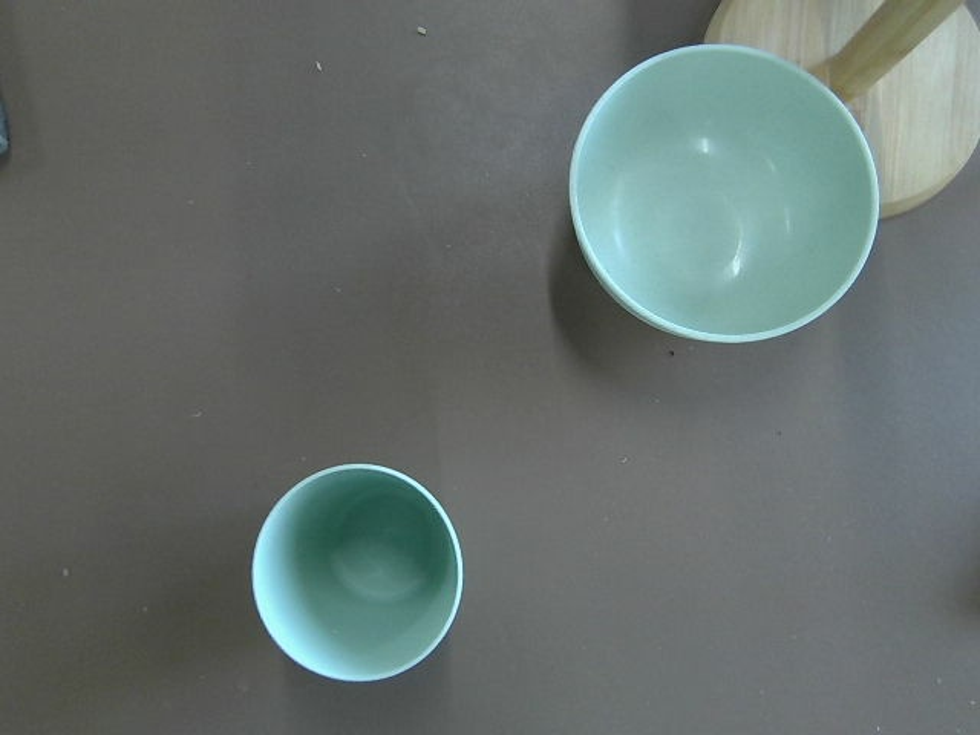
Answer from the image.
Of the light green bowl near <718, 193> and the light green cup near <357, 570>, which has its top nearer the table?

light green bowl

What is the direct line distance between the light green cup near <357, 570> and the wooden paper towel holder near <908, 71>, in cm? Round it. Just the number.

37

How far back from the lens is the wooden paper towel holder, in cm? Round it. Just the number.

36

